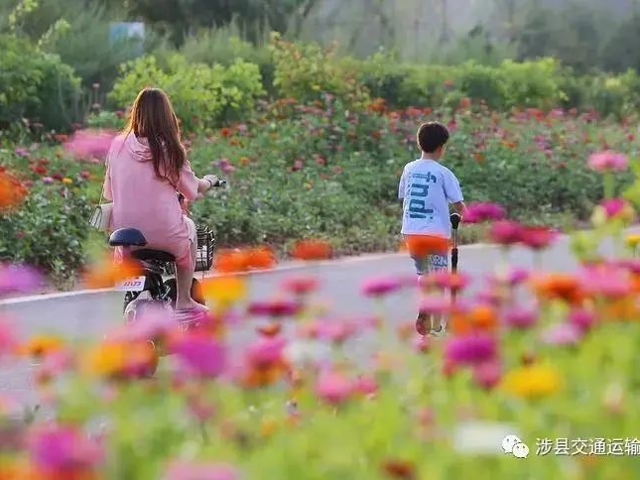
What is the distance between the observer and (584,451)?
19.1ft

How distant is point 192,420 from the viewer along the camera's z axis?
615 centimetres

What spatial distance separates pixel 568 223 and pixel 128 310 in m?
18.3

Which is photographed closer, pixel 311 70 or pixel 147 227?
pixel 147 227

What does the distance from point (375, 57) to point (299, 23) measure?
1721 centimetres

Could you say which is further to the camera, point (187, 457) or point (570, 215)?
point (570, 215)

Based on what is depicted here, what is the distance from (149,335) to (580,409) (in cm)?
106

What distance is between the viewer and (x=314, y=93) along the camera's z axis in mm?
39969

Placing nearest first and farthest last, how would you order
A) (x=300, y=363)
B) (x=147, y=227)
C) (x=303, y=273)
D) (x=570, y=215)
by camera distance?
1. (x=300, y=363)
2. (x=147, y=227)
3. (x=303, y=273)
4. (x=570, y=215)

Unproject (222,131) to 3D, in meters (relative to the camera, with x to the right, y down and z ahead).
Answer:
(-1.07, -1.19, 31.76)

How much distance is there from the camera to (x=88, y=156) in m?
27.8

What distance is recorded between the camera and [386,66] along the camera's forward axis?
48503 millimetres

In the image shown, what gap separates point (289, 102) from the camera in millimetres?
37655

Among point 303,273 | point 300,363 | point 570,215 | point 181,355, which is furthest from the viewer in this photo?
point 570,215

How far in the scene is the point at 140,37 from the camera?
1806 inches

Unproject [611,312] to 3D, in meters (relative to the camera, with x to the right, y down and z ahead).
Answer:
(0.65, 0.16, 6.45)

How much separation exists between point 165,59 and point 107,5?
47.9 feet

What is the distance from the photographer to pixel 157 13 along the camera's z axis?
65554 mm

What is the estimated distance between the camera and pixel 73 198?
24730mm

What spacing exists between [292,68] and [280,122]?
386 cm

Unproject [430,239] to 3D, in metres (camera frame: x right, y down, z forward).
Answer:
(0.34, 0.00, 8.98)

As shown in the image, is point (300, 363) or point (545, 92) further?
point (545, 92)

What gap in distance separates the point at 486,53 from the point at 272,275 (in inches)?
1567
